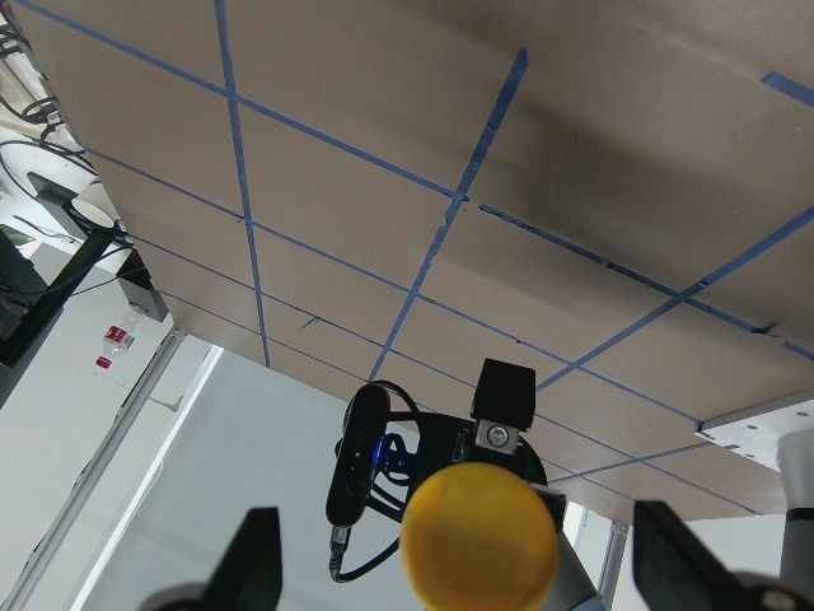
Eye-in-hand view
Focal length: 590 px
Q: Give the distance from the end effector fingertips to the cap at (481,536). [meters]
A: Around 0.009 m, I'd say.
